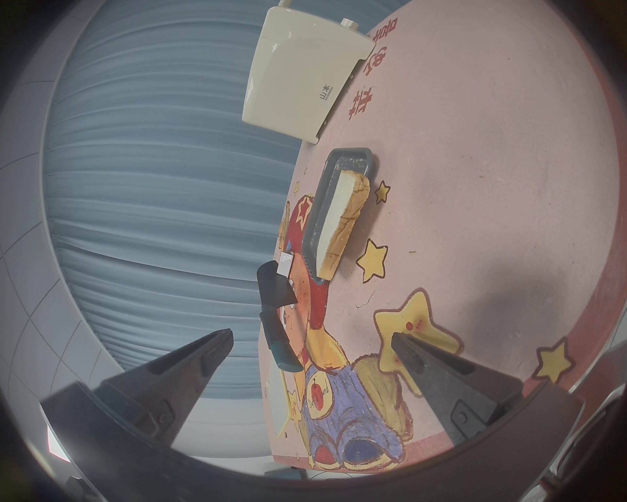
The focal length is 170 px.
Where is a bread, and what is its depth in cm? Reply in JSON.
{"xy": [351, 194], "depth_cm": 11.9}
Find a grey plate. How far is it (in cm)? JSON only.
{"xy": [343, 159], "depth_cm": 19.7}
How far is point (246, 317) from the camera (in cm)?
137.6
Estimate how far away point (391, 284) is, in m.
0.113
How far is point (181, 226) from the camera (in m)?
0.877
